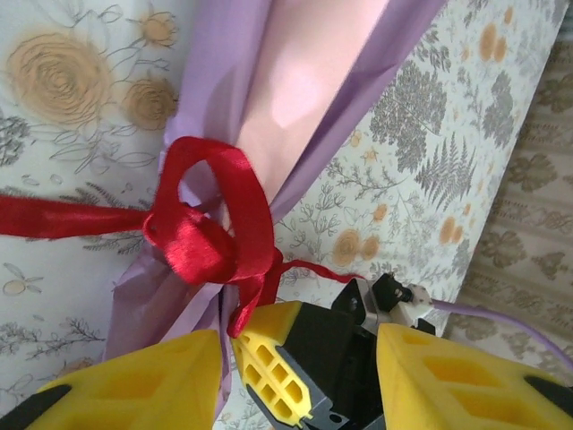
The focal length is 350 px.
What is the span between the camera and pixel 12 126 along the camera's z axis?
0.154 m

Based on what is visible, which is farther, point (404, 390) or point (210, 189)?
point (210, 189)

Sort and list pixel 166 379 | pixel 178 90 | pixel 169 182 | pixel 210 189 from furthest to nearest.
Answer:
pixel 178 90, pixel 210 189, pixel 169 182, pixel 166 379

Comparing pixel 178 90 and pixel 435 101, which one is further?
pixel 435 101

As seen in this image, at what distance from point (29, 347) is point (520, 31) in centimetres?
61.3

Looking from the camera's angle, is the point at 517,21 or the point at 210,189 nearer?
the point at 210,189

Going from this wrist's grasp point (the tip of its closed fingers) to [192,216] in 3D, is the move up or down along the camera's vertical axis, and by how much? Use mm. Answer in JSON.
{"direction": "up", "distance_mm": 34}

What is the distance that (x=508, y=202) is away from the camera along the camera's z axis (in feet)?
2.024

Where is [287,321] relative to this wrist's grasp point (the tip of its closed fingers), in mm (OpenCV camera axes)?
(-3, 22, 93)

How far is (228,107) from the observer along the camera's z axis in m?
0.156

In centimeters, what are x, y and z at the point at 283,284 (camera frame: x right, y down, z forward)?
(-0.5, 5.9, 29.9)

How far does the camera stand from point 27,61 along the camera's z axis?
0.151 meters

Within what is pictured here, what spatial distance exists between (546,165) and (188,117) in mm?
646

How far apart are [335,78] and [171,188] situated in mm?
91

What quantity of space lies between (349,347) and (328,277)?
0.442 feet

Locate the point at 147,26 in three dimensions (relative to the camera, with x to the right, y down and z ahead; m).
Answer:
(-0.073, -0.097, 0.177)

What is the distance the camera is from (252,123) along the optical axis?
0.531ft

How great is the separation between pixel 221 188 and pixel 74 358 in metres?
0.142

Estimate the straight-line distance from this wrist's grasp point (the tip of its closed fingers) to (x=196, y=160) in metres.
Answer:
0.085

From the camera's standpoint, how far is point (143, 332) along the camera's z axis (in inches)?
6.43

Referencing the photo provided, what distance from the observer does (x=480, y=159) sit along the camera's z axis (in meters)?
0.492

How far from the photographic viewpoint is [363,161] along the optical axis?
1.056 ft

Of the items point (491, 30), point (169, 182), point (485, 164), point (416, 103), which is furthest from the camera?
point (485, 164)

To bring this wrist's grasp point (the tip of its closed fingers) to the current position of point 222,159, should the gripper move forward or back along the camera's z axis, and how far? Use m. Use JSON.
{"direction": "forward", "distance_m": 0.057}

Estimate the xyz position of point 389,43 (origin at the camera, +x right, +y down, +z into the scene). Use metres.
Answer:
(0.062, -0.107, 0.216)

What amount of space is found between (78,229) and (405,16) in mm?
226

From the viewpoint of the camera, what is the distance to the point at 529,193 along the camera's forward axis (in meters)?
0.596
